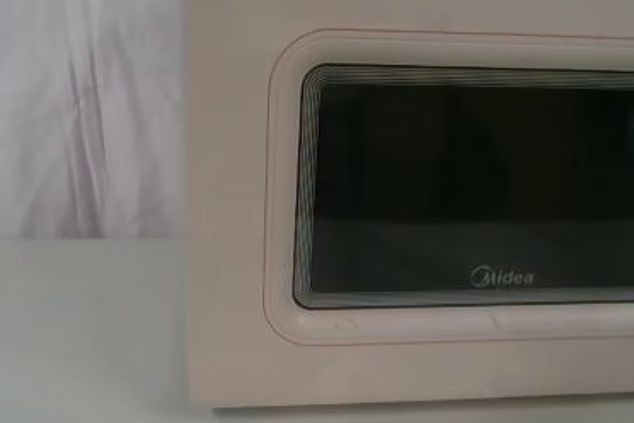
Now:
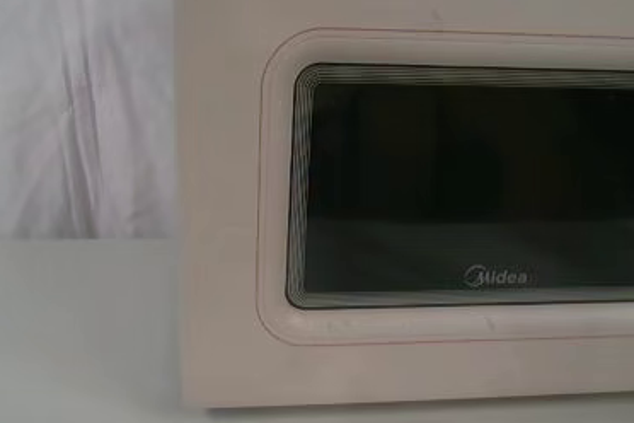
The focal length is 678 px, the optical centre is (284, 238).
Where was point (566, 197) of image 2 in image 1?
[572, 197]
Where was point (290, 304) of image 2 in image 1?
[296, 304]
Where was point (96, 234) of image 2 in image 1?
[101, 234]
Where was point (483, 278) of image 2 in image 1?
[489, 279]
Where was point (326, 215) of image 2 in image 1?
[332, 216]
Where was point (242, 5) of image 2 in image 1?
[249, 6]
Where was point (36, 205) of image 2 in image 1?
[42, 205]
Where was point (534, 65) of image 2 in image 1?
[540, 66]
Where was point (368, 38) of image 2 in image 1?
[375, 39]
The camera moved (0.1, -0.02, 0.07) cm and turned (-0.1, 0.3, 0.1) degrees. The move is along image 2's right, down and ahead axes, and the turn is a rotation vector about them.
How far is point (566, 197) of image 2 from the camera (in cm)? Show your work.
In image 1: (572, 197)
Lens distortion: small
Corrected for the turn = (572, 197) rotated by (0.1, -0.3, -0.1) degrees = (568, 195)
Disparity in x = 568 - 566 = 2 px, too small to triangulate
Estimated depth ~ 34.6 cm
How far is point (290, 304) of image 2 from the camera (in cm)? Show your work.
In image 1: (296, 304)
Lens distortion: small
Corrected for the turn = (296, 304) rotated by (0.1, -0.3, -0.1) degrees = (293, 303)
Disparity in x = 293 - 290 = 3 px, too small to triangulate
Estimated depth ~ 34.9 cm
